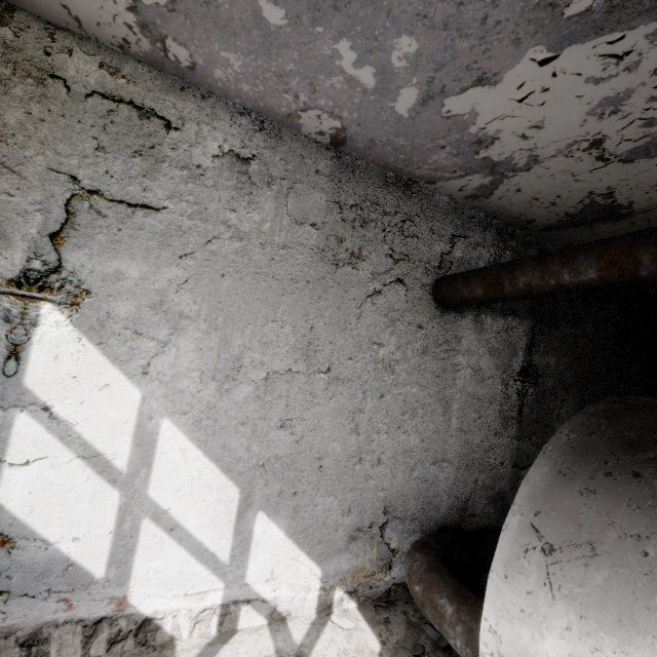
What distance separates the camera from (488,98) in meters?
3.80

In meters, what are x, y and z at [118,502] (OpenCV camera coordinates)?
(-2.43, 2.02, 3.81)

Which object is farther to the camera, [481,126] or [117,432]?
[481,126]

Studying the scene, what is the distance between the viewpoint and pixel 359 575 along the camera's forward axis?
5066 mm

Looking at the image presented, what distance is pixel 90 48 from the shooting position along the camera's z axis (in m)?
3.81

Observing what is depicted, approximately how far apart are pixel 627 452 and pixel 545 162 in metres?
4.16

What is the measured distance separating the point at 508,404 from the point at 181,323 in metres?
6.15

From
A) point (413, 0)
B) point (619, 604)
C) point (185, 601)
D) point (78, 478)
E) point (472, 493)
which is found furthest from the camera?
point (472, 493)

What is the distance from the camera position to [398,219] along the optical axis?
5.55 meters

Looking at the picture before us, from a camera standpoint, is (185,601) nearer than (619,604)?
No

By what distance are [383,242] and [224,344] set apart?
9.83 ft

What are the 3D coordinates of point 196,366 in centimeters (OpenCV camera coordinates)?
(-168, 49, 419)

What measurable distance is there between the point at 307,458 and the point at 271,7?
5235 millimetres

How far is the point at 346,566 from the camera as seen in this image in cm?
498

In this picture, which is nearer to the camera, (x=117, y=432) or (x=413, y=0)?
(x=413, y=0)

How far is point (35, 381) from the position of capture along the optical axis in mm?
3527

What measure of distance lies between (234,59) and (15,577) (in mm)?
6113

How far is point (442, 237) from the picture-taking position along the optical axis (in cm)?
594

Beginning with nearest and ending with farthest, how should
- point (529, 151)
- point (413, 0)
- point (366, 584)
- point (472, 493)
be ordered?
point (413, 0) < point (529, 151) < point (366, 584) < point (472, 493)

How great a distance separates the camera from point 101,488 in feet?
12.3

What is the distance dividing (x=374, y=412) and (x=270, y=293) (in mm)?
2482

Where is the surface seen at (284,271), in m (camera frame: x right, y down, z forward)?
(-0.62, -0.82, 4.70)

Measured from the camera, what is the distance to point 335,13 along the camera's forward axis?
3.13m
